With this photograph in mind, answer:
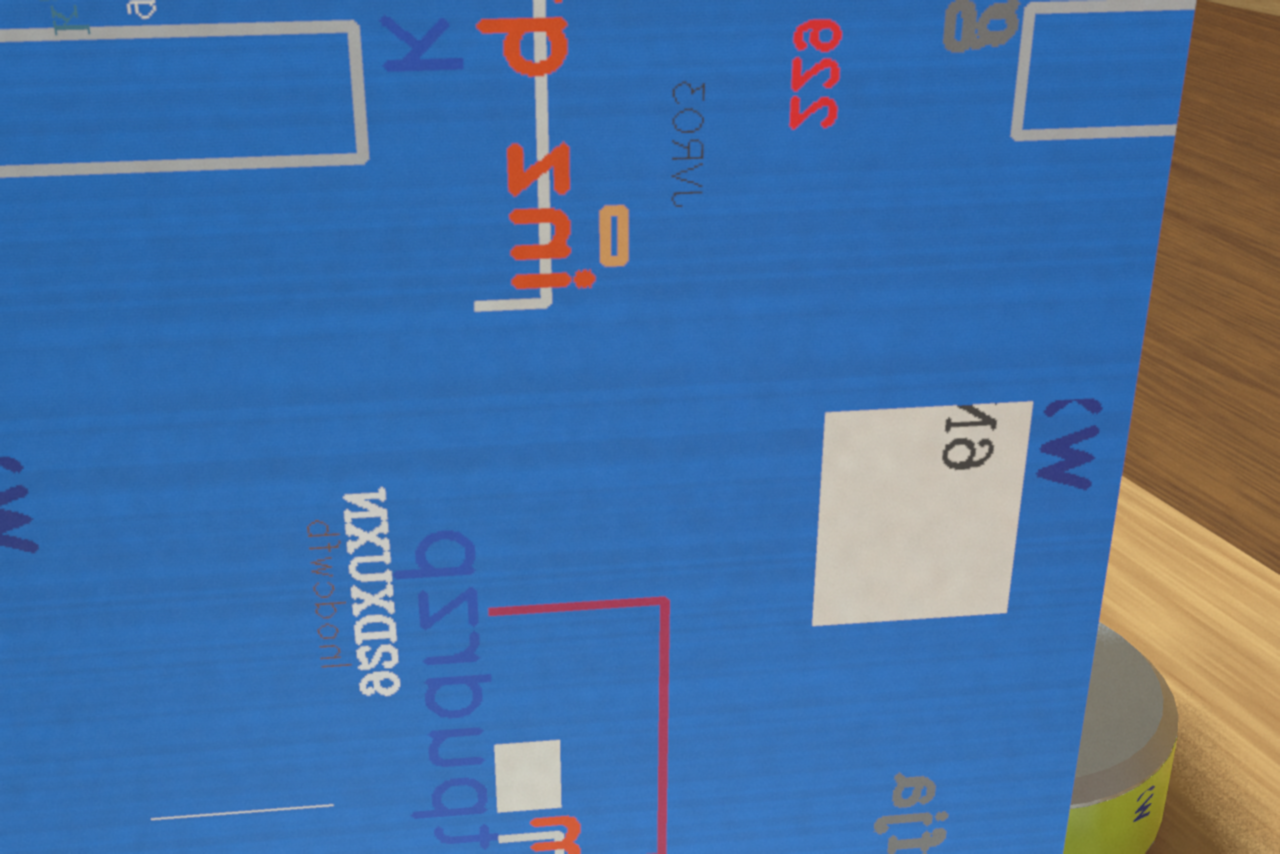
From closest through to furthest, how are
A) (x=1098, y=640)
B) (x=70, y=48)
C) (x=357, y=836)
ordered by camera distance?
1. (x=70, y=48)
2. (x=357, y=836)
3. (x=1098, y=640)

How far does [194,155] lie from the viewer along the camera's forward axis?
222mm

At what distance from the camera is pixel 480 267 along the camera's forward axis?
234 mm

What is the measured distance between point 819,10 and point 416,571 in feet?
0.334

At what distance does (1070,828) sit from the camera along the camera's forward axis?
14.62 inches

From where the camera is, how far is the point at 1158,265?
2.503m

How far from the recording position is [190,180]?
22.4 centimetres

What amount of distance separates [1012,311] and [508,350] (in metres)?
0.074

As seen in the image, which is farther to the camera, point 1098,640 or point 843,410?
point 1098,640

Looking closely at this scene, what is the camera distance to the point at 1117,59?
232 millimetres

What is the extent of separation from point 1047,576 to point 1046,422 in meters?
0.028

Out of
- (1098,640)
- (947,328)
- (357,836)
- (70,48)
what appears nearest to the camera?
(70,48)

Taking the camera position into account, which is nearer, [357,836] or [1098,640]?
[357,836]

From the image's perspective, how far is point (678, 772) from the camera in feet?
0.919

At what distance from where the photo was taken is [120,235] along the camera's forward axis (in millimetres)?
226

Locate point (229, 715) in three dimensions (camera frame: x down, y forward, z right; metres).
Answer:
(0.045, 0.264, -0.064)

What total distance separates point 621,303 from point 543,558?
0.143 feet

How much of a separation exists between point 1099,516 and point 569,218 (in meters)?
0.099

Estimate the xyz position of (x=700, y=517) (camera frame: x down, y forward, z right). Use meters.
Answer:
(0.014, 0.258, 0.009)

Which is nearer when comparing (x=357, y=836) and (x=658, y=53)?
(x=658, y=53)

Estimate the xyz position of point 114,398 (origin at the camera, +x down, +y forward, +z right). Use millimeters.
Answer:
(-4, 237, -74)

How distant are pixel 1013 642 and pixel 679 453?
0.223ft

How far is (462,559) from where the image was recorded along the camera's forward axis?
256mm
